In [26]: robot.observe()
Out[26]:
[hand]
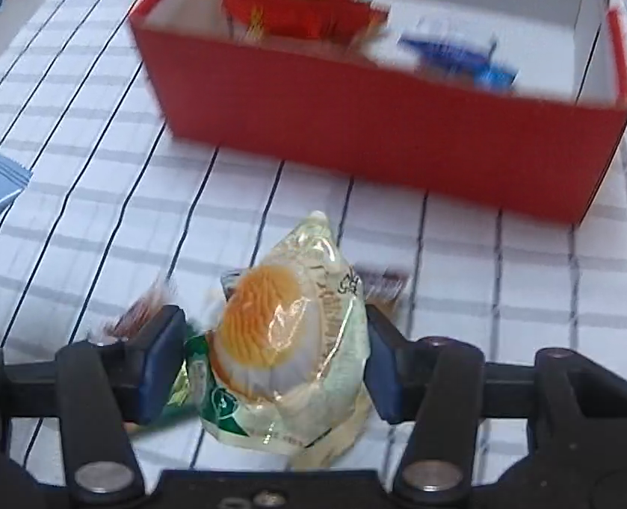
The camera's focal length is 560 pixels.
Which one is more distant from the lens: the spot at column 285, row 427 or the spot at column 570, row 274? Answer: spot at column 570, row 274
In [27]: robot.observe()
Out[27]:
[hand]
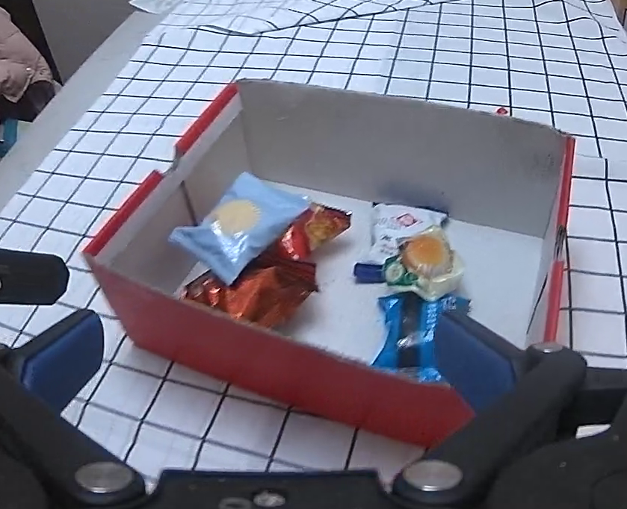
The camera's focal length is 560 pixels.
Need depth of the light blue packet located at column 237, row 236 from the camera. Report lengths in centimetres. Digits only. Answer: 37.5
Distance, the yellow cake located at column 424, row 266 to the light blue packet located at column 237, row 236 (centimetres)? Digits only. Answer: 13.3
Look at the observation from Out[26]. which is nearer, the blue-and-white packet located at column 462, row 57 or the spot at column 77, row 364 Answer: spot at column 77, row 364
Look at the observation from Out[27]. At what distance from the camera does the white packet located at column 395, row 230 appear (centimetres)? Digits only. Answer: 44.8
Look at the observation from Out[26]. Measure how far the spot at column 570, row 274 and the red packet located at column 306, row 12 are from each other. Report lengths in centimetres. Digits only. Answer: 24.4
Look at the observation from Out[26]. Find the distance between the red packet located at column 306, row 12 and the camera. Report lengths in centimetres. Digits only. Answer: 35.6
